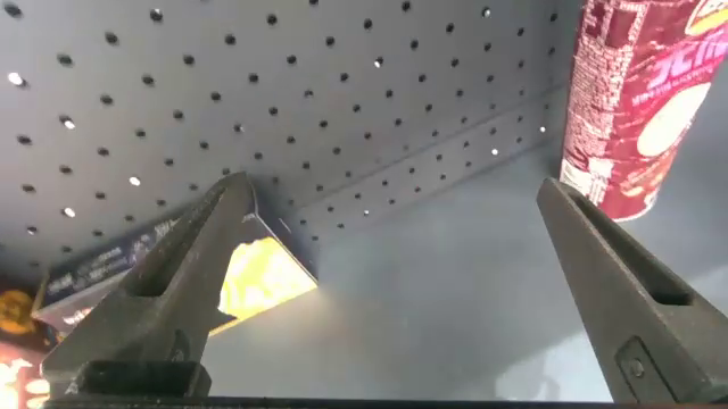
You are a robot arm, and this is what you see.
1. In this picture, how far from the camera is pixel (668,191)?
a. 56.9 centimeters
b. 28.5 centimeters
b. 28.5 centimeters
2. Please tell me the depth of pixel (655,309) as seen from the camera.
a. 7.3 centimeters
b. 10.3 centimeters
a. 7.3 centimeters
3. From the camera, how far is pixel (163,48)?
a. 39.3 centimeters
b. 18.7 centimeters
b. 18.7 centimeters
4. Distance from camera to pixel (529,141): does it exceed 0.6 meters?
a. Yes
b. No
b. No
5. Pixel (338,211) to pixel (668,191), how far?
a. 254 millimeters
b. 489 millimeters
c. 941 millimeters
a. 254 millimeters
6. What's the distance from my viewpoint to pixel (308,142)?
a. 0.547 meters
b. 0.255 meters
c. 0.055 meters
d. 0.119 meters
b. 0.255 meters
